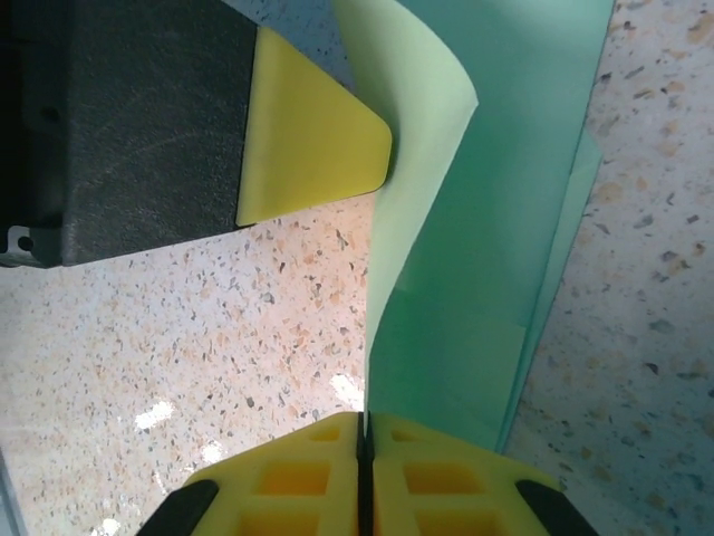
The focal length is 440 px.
the point at (x=52, y=285) to the point at (x=81, y=154) depth separation - 7 inches
the point at (x=286, y=137) depth - 3 inches
farther one between the point at (x=166, y=55) and the point at (x=356, y=281) - The point at (x=356, y=281)
camera range to the point at (x=292, y=50) - 3 inches
lens-to-point at (x=625, y=227) distance - 3 inches
